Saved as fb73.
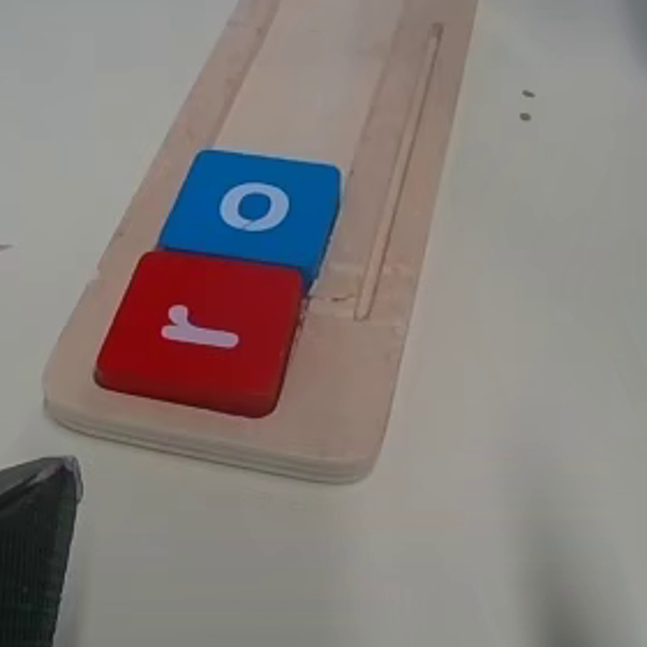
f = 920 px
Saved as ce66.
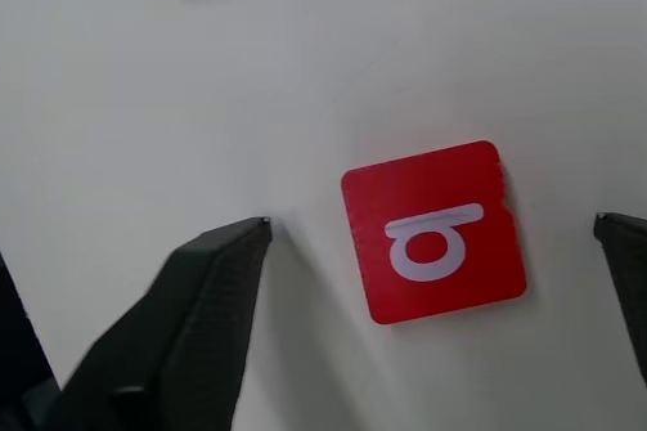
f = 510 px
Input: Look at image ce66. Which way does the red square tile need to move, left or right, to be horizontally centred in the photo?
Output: left
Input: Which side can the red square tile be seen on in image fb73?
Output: left
